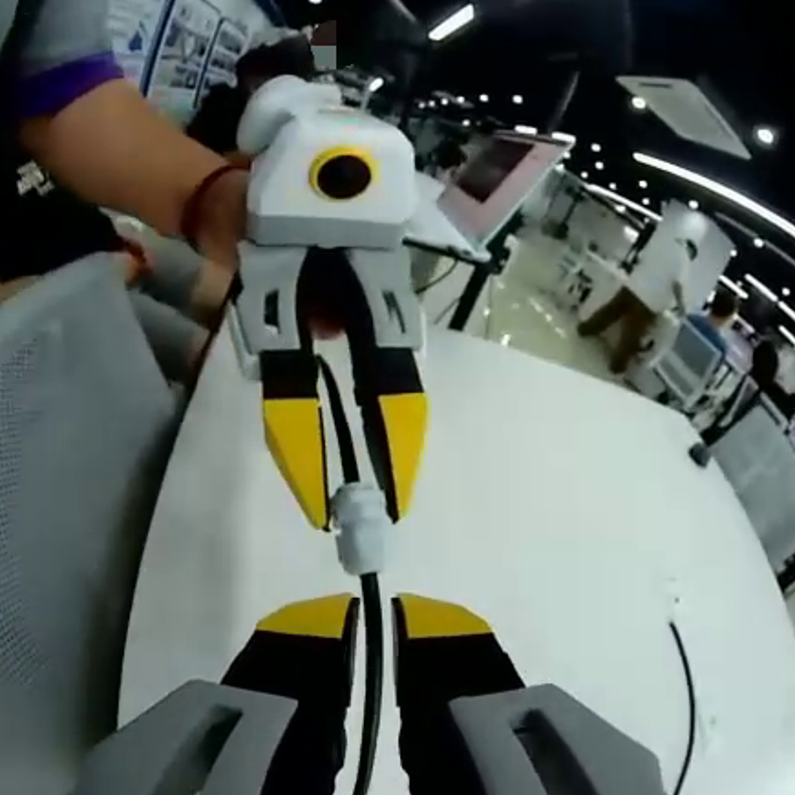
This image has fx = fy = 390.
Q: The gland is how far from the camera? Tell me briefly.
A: Estimated at 5.2 in.
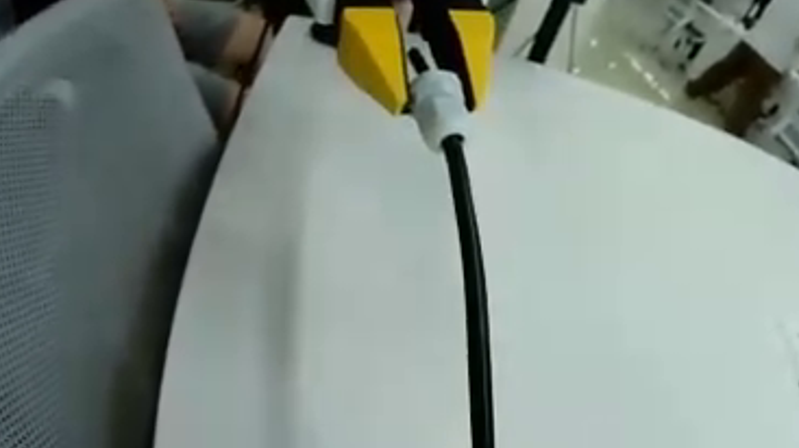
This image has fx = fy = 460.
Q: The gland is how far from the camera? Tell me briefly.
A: Estimated at 6.1 in.
